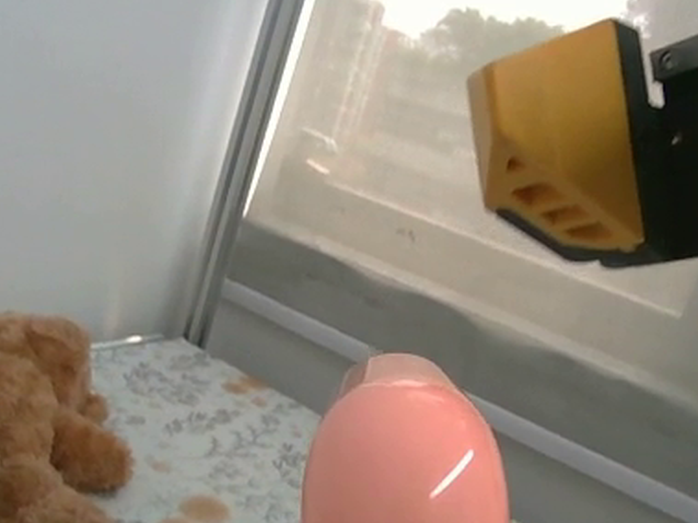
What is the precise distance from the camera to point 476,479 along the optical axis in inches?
2.62

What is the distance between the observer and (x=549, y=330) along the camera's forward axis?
2.683 ft

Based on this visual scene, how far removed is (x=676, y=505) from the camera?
29.43 inches

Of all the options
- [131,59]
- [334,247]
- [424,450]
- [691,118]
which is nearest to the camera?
[424,450]

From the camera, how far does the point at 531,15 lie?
810 millimetres

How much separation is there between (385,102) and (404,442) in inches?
33.75

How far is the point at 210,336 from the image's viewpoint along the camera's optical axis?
40.34 inches

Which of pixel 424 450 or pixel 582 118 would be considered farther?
pixel 582 118

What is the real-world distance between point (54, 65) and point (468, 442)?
74.8cm

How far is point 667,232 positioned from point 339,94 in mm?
768

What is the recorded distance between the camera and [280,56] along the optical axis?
0.913 metres

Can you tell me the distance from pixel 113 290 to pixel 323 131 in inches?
12.82

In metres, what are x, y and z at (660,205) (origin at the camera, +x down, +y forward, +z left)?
(-0.015, 0.188, -0.082)

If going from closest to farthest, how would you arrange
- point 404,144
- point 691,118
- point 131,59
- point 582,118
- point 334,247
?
1. point 582,118
2. point 691,118
3. point 131,59
4. point 404,144
5. point 334,247

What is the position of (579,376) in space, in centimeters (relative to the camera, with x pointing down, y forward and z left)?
(13.1, 80.4, -26.2)

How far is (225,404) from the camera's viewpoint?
78.5cm

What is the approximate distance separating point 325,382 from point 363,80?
38.7 centimetres

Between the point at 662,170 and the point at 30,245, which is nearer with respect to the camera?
the point at 662,170

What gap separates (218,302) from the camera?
1.025 m

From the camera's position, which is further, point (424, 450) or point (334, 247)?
point (334, 247)

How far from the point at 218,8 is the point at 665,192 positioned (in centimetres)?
76.6

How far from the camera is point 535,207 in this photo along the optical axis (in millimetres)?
169

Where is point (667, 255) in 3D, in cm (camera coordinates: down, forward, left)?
(-0.2, 18.9, -8.5)
